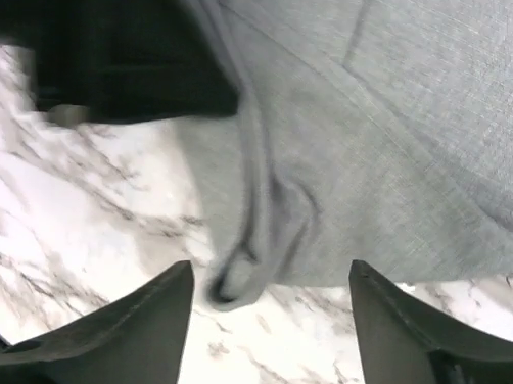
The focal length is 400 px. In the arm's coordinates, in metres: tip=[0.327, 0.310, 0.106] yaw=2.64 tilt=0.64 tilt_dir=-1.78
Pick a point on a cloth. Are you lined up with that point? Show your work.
Cloth: at (419, 133)
Spot straight below the gripper: (310, 210)
Gap right in the image ≈ 0.059 m
Gap up in the image ≈ 0.045 m
Image right, in the arm's axes = (cos(yaw), sin(yaw)) = (cos(2.64), sin(2.64)) = (-0.877, 0.481)
Image up, in the arm's axes = (-sin(yaw), cos(yaw)) = (-0.481, -0.877)
Move = gap right × image right + gap up × image up = 0.059 × (-0.877, 0.481) + 0.045 × (-0.481, -0.877) = (-0.073, -0.011) m
Goal = tip + move = (0.327, 0.310) + (-0.073, -0.011) = (0.254, 0.299) m
Distance to move = √((-0.073)² + (-0.011)²) = 0.074 m
Lined up (within 0.02 m)? 0.074 ≥ 0.02, so no
